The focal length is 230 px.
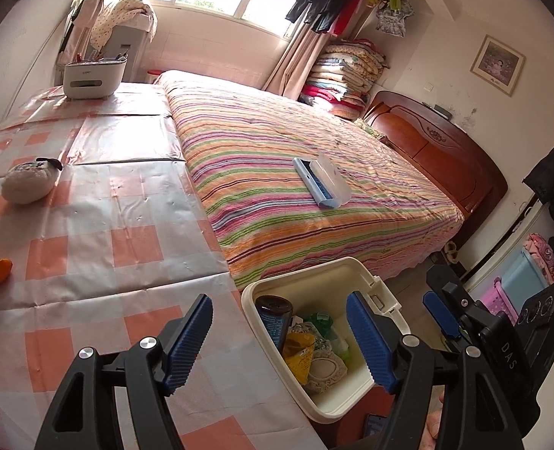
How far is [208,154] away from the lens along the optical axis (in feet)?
1.499

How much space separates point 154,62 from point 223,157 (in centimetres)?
236.8

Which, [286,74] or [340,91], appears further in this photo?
[286,74]

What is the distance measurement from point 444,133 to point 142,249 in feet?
7.939

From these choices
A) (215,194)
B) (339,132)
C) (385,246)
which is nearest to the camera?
(215,194)

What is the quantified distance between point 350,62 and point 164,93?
222.5 cm

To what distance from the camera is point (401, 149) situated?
1.944 m

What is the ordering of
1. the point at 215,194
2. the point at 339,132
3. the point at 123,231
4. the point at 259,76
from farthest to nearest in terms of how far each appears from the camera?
the point at 259,76
the point at 339,132
the point at 215,194
the point at 123,231

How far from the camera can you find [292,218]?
0.376 meters

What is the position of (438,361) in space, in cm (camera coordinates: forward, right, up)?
(6.1, 6.1, -5.1)

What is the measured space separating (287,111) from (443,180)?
5.053 ft

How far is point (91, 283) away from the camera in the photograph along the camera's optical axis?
16.8 centimetres

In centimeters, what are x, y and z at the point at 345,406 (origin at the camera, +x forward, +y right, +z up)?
(17.0, 6.7, -17.8)

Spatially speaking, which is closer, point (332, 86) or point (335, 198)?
point (335, 198)

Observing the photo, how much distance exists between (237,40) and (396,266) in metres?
2.699

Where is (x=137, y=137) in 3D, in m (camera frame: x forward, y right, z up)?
(0.392, -0.285, 0.183)

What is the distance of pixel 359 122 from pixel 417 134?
60.1cm

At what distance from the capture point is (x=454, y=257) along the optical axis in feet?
5.180

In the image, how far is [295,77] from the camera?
2375 millimetres

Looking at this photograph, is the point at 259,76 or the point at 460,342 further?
the point at 259,76

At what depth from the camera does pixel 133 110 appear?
47.8 centimetres

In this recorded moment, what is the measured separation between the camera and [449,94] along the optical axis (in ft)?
5.108

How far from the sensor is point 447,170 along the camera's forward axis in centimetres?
163.3
